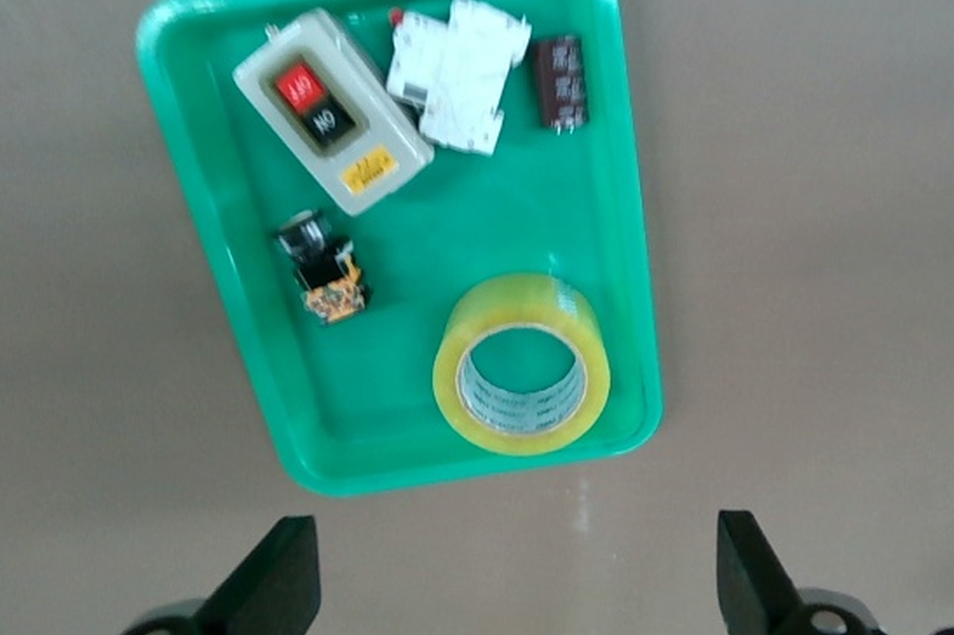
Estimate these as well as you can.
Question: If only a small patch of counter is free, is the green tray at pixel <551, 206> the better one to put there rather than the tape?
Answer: no

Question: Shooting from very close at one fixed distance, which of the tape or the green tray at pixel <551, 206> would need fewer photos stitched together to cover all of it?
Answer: the tape

